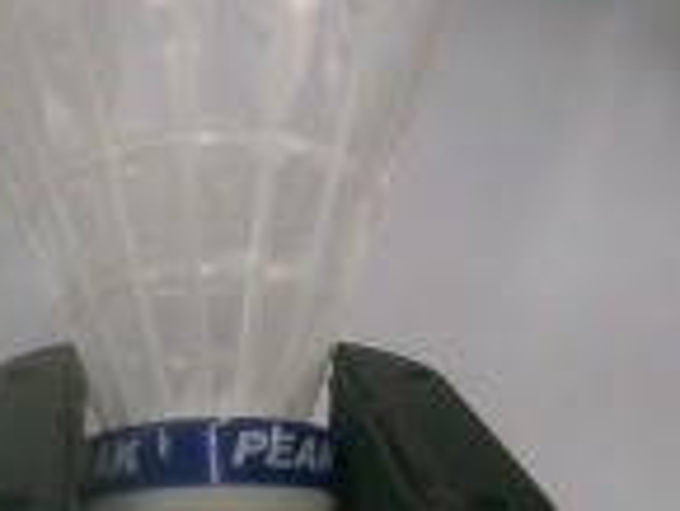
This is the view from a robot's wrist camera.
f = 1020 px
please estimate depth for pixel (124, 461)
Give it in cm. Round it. That's 9 cm.
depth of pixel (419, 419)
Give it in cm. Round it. It's 9 cm away.
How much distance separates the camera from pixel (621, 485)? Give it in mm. Depth: 206 mm.
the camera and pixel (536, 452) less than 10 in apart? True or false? True.
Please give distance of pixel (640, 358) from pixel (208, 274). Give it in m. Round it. About 0.16 m apart.
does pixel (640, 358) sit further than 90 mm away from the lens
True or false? True.
